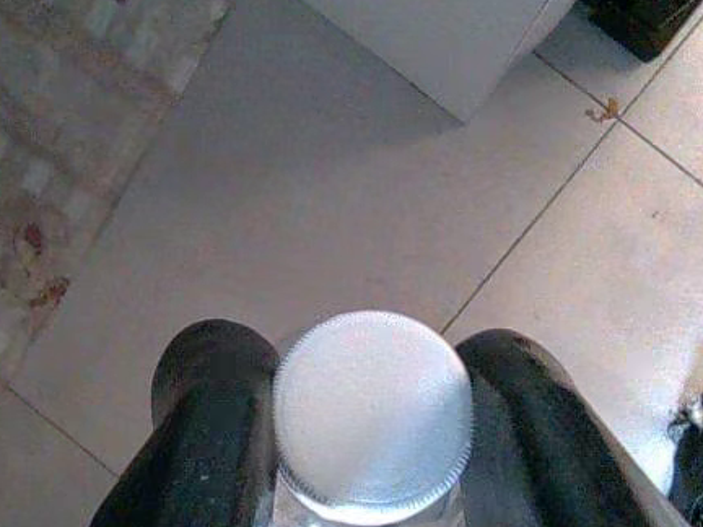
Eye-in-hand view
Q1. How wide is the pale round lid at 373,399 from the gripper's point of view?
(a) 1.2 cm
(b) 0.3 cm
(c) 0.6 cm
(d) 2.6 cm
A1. (d) 2.6 cm

